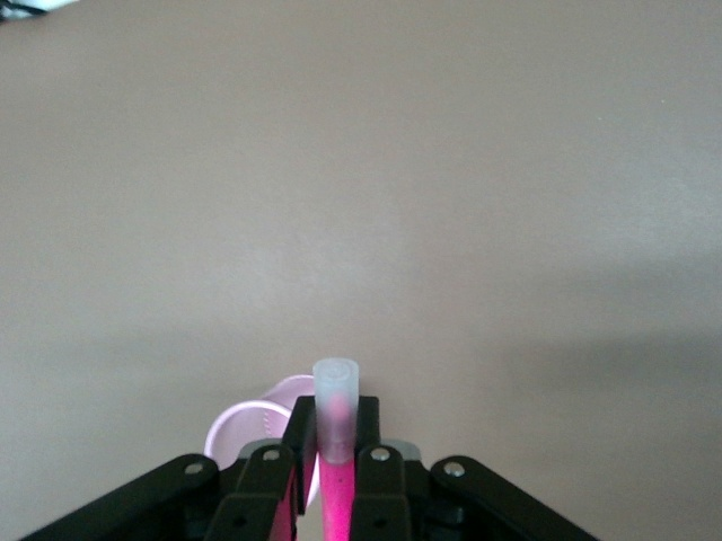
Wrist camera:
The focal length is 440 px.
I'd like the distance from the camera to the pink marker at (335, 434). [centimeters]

14.5 cm

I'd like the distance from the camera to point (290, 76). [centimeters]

40.6 cm

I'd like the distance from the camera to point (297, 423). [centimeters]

13.9 cm

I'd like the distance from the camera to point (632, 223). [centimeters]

34.8 cm

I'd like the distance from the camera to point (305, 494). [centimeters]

13.1 cm

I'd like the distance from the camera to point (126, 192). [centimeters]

44.5 cm

